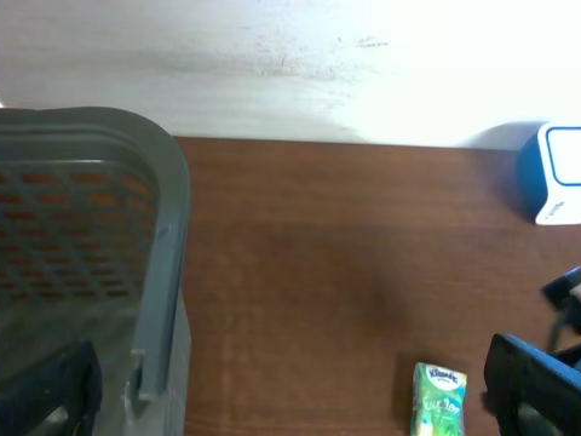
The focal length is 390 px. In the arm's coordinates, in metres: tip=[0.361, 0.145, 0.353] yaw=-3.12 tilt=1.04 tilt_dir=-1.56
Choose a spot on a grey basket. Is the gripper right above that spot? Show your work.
Grey basket: at (47, 189)
Going straight down, the gripper lands: below the picture
Offset right in the picture ≈ -0.174 m
Offset up in the picture ≈ 0.146 m
Picture right, in the arm's axes = (cos(yaw), sin(yaw)) = (cos(-3.12), sin(-3.12)) = (-1.000, -0.022)
Picture up, in the arm's axes = (-sin(yaw), cos(yaw)) = (0.022, -1.000)
Move = offset right × picture right + offset up × picture up = -0.174 × (-1.000, -0.022) + 0.146 × (0.022, -1.000) = (0.177, -0.142) m
Goal = tip + move = (0.361, 0.145) + (0.177, -0.142) = (0.538, 0.003) m
Distance to move = √(0.177² + (-0.142)²) = 0.227 m
Lined up (within 0.02 m)? 0.227 ≥ 0.02, so no
